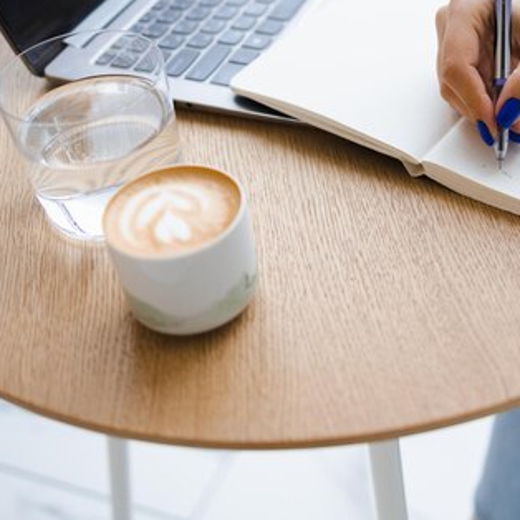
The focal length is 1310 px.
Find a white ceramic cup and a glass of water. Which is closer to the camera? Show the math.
White ceramic cup: at (189, 272), depth ≈ 52.8 cm
Glass of water: at (88, 121), depth ≈ 64.0 cm
Comparison: 52.8 < 64.0
Answer: white ceramic cup
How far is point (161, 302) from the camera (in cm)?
53.8
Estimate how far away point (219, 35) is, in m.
0.714
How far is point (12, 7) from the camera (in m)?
0.668
